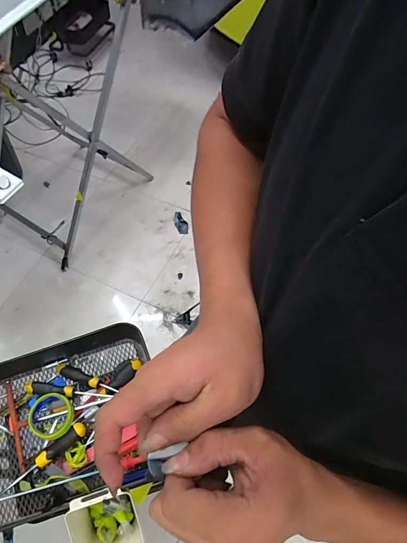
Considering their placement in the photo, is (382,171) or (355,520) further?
(355,520)

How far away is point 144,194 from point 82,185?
50.2cm

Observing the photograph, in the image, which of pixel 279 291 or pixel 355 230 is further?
pixel 279 291

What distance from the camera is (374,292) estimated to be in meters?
0.207

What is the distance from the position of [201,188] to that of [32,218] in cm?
166.7

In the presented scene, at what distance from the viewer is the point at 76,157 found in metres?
2.163

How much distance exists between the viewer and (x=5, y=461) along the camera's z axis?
562mm

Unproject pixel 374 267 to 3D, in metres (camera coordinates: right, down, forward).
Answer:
(0.086, 0.003, 0.206)

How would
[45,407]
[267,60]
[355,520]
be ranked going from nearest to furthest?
[355,520], [267,60], [45,407]

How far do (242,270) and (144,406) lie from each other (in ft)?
0.465

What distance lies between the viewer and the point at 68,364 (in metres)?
0.687

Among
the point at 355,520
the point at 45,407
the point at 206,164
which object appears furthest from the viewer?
the point at 45,407

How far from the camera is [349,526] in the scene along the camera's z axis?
0.224 meters

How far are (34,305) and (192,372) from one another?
1540mm

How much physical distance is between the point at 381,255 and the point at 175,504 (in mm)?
175

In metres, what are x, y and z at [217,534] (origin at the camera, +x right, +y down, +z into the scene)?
(0.007, 0.147, 0.169)

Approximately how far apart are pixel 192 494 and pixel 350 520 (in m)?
0.120

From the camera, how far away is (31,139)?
217.8cm

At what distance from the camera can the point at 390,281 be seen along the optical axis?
20.1cm

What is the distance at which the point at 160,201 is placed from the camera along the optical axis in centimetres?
194.6

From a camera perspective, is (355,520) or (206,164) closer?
(355,520)

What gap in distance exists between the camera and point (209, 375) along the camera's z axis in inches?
8.21

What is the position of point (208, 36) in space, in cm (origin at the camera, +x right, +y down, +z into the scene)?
(-3.2, -130.3, 228.2)
